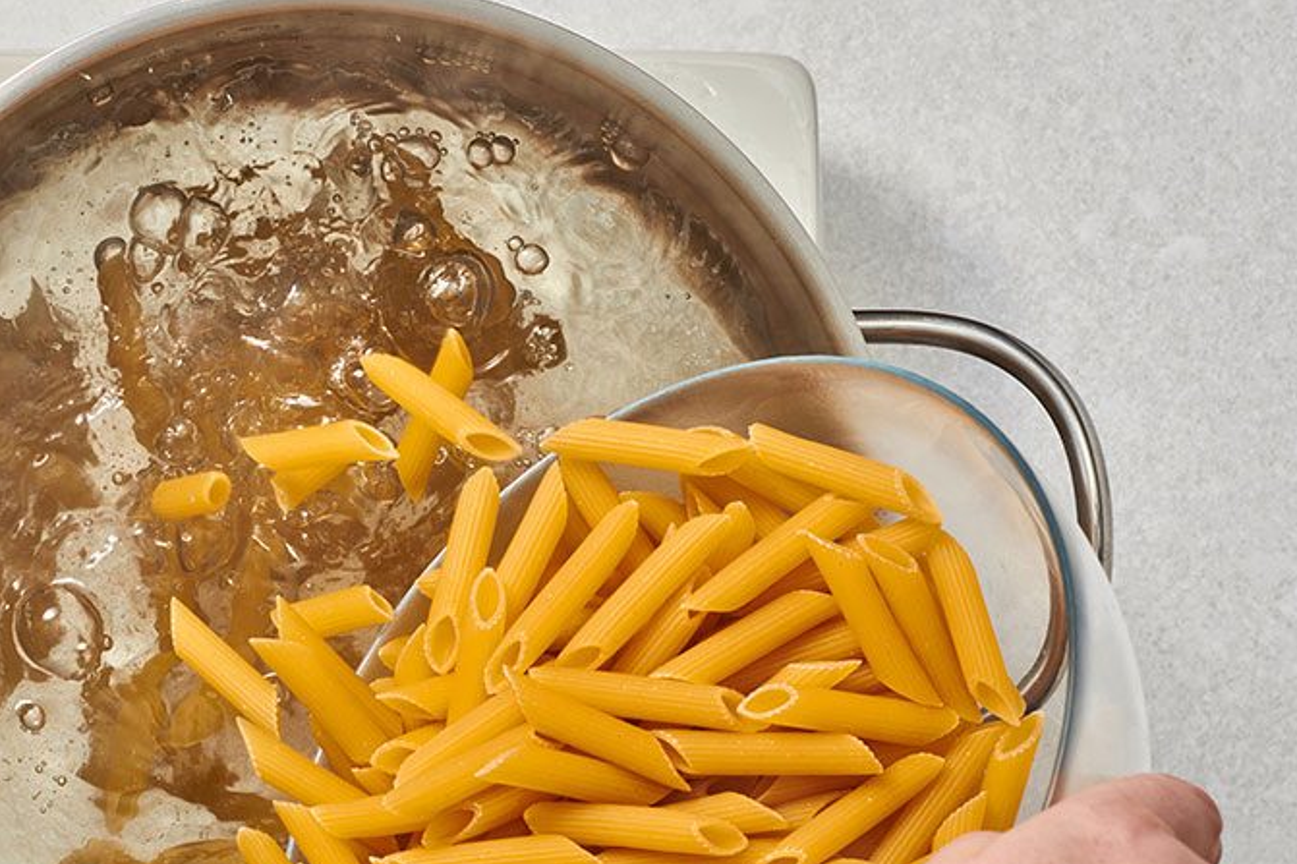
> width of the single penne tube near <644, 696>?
0.010 m
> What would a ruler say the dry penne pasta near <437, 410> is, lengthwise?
0.043 m
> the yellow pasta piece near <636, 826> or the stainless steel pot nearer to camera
the yellow pasta piece
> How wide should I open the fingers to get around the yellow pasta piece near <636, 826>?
0.009 m
